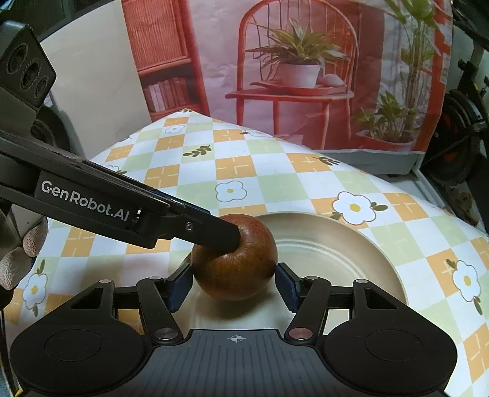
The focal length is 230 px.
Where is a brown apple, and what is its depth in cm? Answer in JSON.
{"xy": [238, 274], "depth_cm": 12.8}
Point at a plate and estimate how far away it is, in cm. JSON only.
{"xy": [314, 244], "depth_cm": 20.4}
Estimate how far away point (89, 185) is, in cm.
6.3
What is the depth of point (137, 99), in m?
0.926
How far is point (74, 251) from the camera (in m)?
0.241
